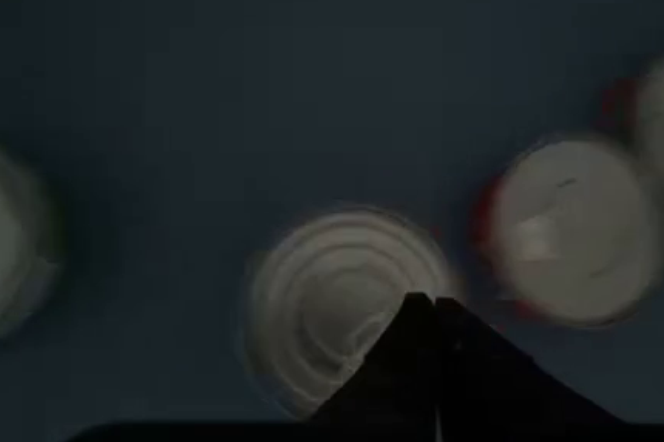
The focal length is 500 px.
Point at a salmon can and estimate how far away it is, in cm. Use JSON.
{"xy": [572, 217], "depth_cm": 21.5}
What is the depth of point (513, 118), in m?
0.245
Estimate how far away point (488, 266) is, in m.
0.228
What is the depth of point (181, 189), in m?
0.211
